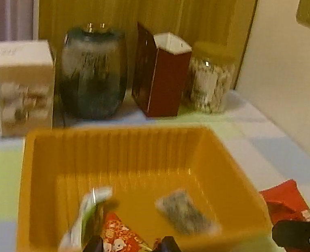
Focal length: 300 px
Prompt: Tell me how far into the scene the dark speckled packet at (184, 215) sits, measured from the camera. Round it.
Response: It's about 14 inches away.

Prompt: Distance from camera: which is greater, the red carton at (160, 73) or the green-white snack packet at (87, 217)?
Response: Probably the red carton.

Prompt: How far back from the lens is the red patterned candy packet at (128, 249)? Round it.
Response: That's 5 inches.

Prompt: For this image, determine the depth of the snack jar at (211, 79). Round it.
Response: Looks like 24 inches.

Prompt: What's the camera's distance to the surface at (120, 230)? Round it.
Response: Roughly 6 inches.

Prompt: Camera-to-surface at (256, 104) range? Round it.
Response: I'd estimate 29 inches.

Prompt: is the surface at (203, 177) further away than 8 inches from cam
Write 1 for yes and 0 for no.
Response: 1

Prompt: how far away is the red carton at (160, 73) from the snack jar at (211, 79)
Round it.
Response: I'd say 5 inches.

